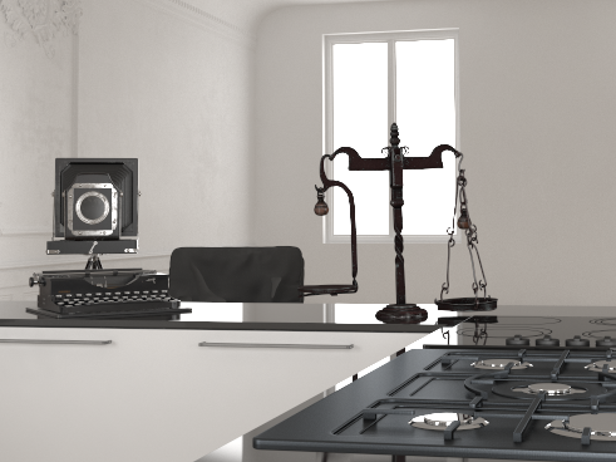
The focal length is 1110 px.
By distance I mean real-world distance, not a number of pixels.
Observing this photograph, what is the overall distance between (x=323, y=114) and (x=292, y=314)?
1113 centimetres

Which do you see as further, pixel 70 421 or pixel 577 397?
pixel 70 421

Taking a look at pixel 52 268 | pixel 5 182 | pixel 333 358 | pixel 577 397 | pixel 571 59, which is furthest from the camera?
pixel 571 59

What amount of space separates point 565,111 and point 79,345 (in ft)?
35.8

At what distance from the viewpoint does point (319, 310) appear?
2.97 meters

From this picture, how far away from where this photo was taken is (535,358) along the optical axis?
71.0 inches

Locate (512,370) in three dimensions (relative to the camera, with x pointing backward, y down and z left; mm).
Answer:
(-1754, 221, -324)

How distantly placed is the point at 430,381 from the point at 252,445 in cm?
50

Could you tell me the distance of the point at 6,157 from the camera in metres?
8.80

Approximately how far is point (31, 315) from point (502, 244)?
10.7m

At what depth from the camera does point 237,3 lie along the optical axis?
43.0 feet

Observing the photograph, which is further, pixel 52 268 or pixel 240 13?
pixel 240 13

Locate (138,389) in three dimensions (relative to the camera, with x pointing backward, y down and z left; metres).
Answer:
(-2.76, 0.38, 0.41)

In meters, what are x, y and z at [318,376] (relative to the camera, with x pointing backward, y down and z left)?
(-2.63, 0.34, -0.03)

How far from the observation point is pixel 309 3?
1371 cm

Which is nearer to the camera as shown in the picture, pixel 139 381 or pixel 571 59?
pixel 139 381

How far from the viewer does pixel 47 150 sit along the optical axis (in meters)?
9.36

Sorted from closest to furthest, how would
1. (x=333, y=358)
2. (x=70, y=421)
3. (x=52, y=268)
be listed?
(x=333, y=358)
(x=70, y=421)
(x=52, y=268)

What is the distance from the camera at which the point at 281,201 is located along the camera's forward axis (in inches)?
552

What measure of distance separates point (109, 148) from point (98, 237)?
3.90 meters

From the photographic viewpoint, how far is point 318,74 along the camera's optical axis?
1386cm

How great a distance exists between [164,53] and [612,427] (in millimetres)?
10659

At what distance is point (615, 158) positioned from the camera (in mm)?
12785
